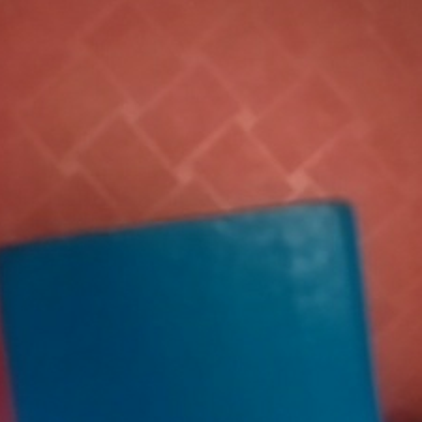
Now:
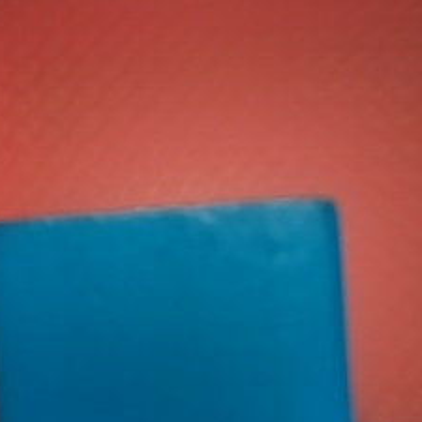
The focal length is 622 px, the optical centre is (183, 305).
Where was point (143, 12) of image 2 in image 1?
out of view
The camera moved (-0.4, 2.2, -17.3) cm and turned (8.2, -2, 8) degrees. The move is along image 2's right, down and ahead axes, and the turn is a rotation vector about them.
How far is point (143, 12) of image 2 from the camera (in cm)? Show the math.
In image 1: out of view, so can't triangulate
Estimated depth ≈ 24.2 cm
